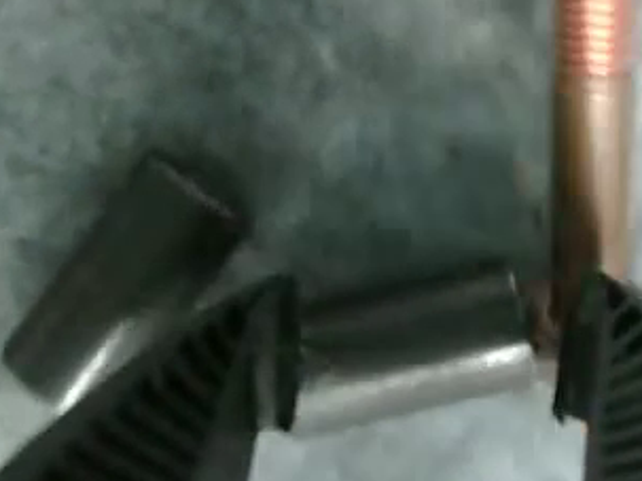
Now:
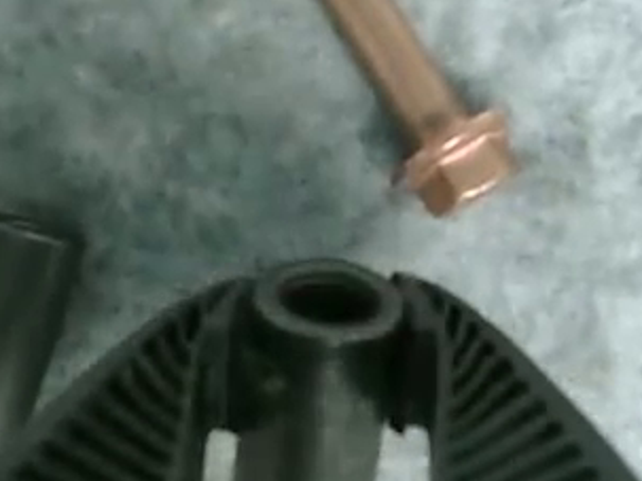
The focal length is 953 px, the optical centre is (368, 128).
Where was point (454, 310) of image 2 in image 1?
on the gripper
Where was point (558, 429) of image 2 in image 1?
on the gripper
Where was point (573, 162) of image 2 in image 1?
out of view
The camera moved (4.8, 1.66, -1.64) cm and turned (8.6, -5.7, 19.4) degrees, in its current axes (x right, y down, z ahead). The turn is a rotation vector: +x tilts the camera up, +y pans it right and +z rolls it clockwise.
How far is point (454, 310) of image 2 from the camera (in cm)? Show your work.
Same point in image 1: it moves with the camera, so can't triangulate
Estimated depth ~ 11.5 cm
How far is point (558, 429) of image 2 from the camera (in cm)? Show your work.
Same point in image 1: it moves with the camera, so can't triangulate
Estimated depth ~ 9.5 cm
